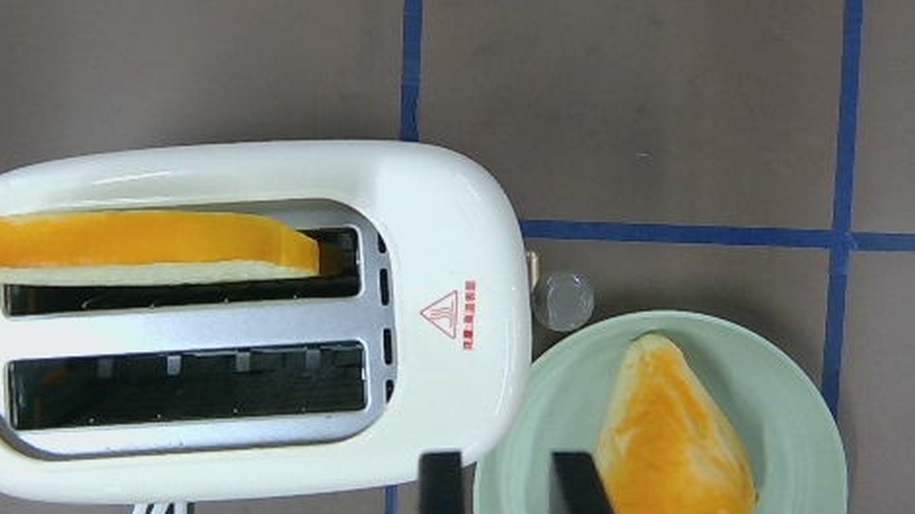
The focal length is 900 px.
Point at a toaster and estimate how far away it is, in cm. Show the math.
Pixel: (285, 386)
Edge pixels: (218, 144), (236, 498)
Size in pixels = sqrt((236 - 218)^2 + (498 - 144)^2) = 354 px
Real size: about 13.2 cm
Depth = focal length * real size / size in pixels = 900 * 13.2 / 354 = 33.6 cm
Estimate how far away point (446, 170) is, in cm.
33.6
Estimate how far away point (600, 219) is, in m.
0.498
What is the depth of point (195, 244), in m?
0.265
